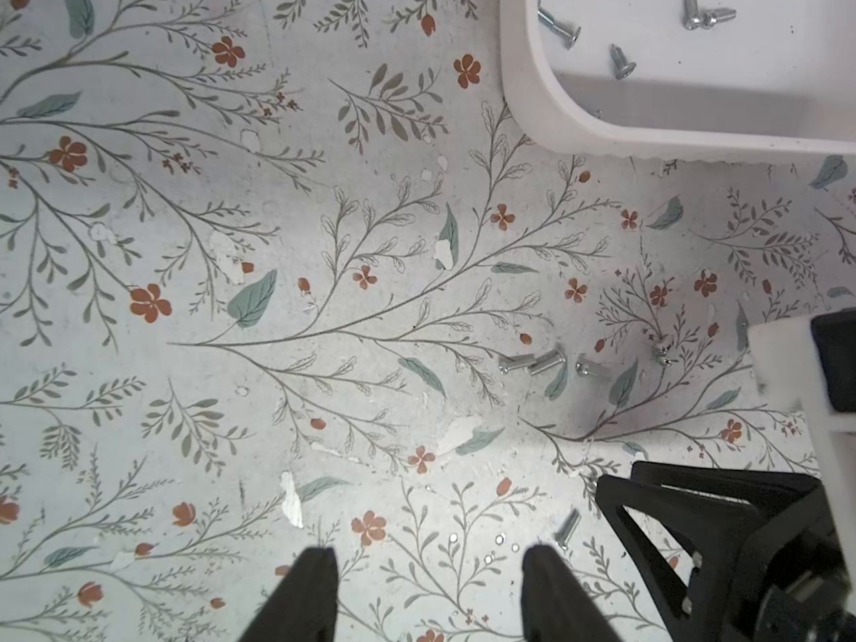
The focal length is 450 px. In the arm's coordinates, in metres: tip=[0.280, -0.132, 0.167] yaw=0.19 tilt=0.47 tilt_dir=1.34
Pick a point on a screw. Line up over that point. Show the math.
Screw: pixel (568, 31)
Spot straight below the gripper: (379, 401)
Offset right in the image ≈ 0.109 m
Offset up in the image ≈ 0.194 m
Image right, in the arm's axes = (cos(yaw), sin(yaw)) = (cos(0.19), sin(0.19)) = (0.982, 0.189)
Image up, in the arm's axes = (-sin(yaw), cos(yaw)) = (-0.189, 0.982)
Move = offset right × image right + offset up × image up = 0.109 × (0.982, 0.189) + 0.194 × (-0.189, 0.982) = (0.070, 0.211) m
Target = tip + move = (0.280, -0.132) + (0.070, 0.211) = (0.350, 0.079) m
Length of the move = √(0.070² + 0.211²) = 0.222 m
Lined up to begin with (within 0.02 m)? 0.222 ≥ 0.02, so no
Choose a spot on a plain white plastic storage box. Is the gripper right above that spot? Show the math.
Plain white plastic storage box: pixel (818, 76)
Spot straight below the gripper: (379, 401)
Offset right in the image ≈ 0.285 m
Offset up in the image ≈ 0.185 m
Image right, in the arm's axes = (cos(yaw), sin(yaw)) = (cos(0.19), sin(0.19)) = (0.982, 0.189)
Image up, in the arm's axes = (-sin(yaw), cos(yaw)) = (-0.189, 0.982)
Move = offset right × image right + offset up × image up = 0.285 × (0.982, 0.189) + 0.185 × (-0.189, 0.982) = (0.245, 0.236) m
Target = tip + move = (0.280, -0.132) + (0.245, 0.236) = (0.525, 0.104) m
Length of the move = √(0.245² + 0.236²) = 0.340 m
Lined up (within 0.02 m)? 0.340 ≥ 0.02, so no
